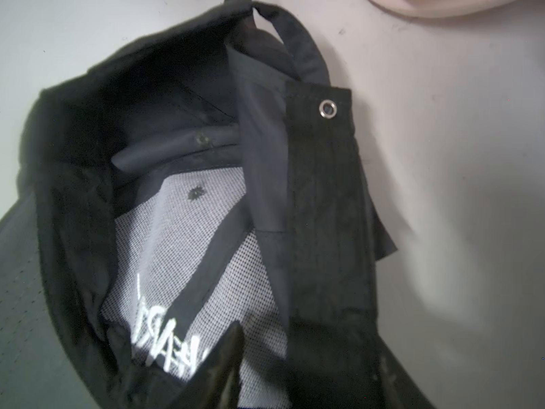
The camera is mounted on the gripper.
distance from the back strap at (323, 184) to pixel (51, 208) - 12.7 centimetres
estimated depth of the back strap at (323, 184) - 8.5 centimetres
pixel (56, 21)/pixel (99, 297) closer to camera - Pixel (99, 297)
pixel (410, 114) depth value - 13.1 centimetres
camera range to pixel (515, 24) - 13.2 centimetres
